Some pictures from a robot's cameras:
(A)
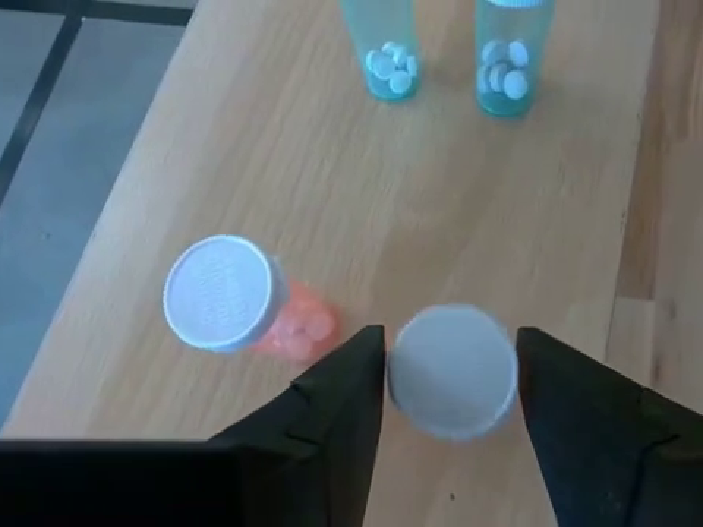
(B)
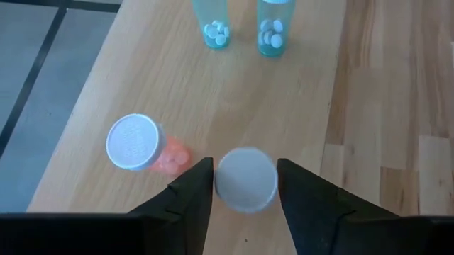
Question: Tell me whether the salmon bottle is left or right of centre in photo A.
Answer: Left.

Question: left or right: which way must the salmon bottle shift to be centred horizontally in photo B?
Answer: Right.

